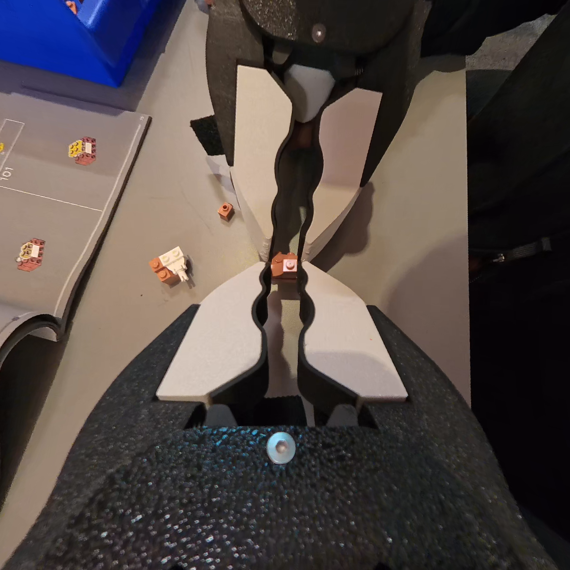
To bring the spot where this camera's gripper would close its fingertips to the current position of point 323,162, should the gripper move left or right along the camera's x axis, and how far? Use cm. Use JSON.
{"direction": "right", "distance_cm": 2.0}

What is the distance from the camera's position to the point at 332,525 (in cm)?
4.0

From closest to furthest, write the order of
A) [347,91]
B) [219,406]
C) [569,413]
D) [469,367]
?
[219,406]
[347,91]
[569,413]
[469,367]

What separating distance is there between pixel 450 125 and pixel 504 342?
0.182 m

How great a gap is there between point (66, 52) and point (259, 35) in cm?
19.9

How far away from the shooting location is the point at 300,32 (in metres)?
0.098

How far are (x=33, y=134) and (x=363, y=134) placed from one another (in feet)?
0.902

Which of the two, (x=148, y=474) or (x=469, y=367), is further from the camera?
(x=469, y=367)

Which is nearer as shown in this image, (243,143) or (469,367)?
(243,143)

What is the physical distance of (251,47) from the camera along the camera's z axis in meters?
0.103

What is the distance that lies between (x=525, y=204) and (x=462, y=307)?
0.258 feet

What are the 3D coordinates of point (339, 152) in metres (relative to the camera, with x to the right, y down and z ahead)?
(0.027, -0.066, 0.119)

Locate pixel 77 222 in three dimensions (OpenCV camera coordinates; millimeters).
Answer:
(-164, -50, 189)

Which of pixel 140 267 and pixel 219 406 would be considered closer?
pixel 219 406

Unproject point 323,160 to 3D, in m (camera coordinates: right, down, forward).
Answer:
(0.019, -0.063, 0.121)

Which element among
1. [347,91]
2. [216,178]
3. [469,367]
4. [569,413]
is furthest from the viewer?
[216,178]

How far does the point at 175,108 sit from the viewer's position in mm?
211

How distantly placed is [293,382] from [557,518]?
184 millimetres

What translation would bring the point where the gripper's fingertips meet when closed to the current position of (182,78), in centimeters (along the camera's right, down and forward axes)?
(-9.2, -17.5, 7.3)

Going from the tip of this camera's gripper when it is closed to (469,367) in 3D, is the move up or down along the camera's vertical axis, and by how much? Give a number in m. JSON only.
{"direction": "down", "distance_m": 0.069}

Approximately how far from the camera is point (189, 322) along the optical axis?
0.086 metres

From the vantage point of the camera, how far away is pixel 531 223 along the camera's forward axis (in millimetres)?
156

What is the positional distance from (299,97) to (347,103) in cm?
3.2

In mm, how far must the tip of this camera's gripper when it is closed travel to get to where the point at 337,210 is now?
43

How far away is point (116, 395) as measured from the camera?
0.204ft

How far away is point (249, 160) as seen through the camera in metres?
0.120

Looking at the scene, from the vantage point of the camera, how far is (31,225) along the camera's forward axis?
188mm
